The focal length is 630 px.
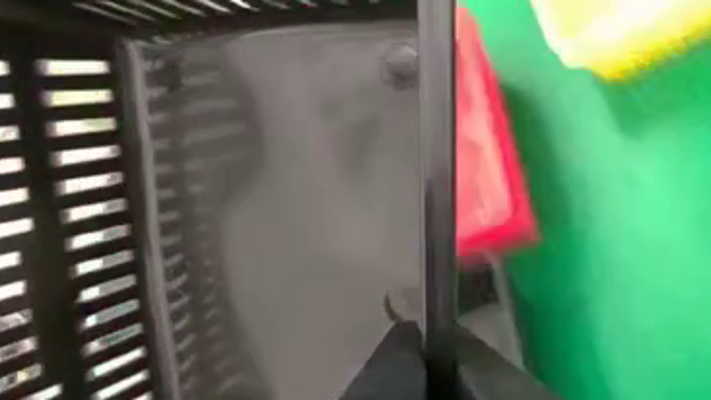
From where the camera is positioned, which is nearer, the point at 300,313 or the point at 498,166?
the point at 300,313

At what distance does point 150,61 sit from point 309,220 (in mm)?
59

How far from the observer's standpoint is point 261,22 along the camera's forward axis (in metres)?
0.153

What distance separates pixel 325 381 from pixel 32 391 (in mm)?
70

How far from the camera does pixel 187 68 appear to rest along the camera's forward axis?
165 millimetres

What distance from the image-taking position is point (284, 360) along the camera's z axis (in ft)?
0.551

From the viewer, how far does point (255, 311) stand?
0.169 m

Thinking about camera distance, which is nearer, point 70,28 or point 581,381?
point 70,28

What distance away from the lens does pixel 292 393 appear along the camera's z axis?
0.552 feet

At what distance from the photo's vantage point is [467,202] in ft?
1.073

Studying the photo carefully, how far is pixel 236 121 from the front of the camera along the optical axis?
0.163 m

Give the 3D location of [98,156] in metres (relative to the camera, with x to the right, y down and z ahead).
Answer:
(-0.065, -0.011, 0.162)

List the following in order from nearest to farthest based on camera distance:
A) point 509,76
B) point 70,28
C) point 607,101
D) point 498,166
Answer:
point 70,28
point 498,166
point 607,101
point 509,76

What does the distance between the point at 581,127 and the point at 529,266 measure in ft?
0.295

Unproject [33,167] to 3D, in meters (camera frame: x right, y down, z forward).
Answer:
(-0.074, -0.007, 0.149)

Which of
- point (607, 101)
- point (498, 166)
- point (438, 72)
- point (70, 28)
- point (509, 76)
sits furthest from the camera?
point (509, 76)

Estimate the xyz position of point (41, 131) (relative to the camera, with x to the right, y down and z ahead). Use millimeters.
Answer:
(-73, -16, 151)

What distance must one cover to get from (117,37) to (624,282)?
278mm

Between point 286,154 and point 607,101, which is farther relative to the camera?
point 607,101

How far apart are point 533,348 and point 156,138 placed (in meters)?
0.258

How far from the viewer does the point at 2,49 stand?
14.3 centimetres

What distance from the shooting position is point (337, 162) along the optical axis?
0.510ft

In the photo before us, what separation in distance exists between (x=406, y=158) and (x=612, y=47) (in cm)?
24.6
